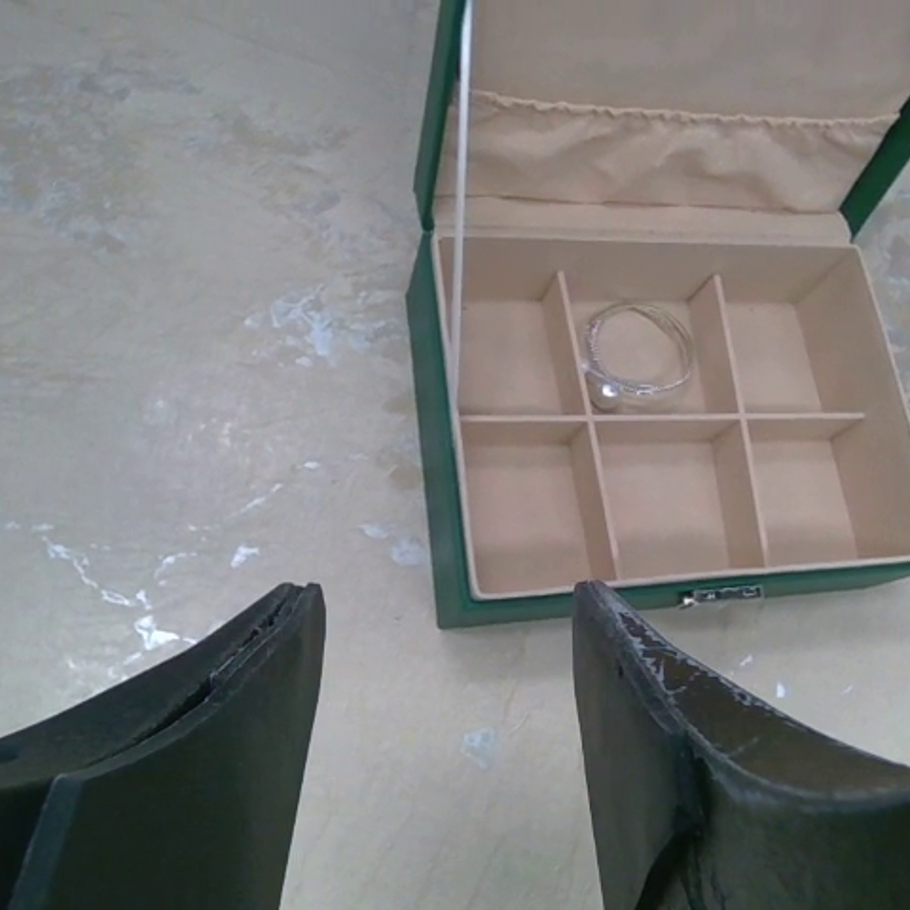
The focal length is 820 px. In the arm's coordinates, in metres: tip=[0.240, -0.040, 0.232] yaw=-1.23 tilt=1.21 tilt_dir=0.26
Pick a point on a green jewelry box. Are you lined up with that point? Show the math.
Green jewelry box: pixel (662, 165)
Spot straight below the gripper: (358, 702)
Gap right in the image ≈ 0.119 m
Gap up in the image ≈ 0.233 m
Image right, in the arm's axes = (cos(yaw), sin(yaw)) = (cos(-1.23), sin(-1.23)) = (0.334, -0.942)
Image up, in the arm's axes = (-sin(yaw), cos(yaw)) = (0.942, 0.334)
Move = gap right × image right + gap up × image up = 0.119 × (0.334, -0.942) + 0.233 × (0.942, 0.334) = (0.259, -0.034) m
Target = tip + move = (0.240, -0.040) + (0.259, -0.034) = (0.499, -0.074) m
Length of the move = √(0.259² + (-0.034)²) = 0.261 m
Lined up (within 0.02 m)? 0.261 ≥ 0.02, so no
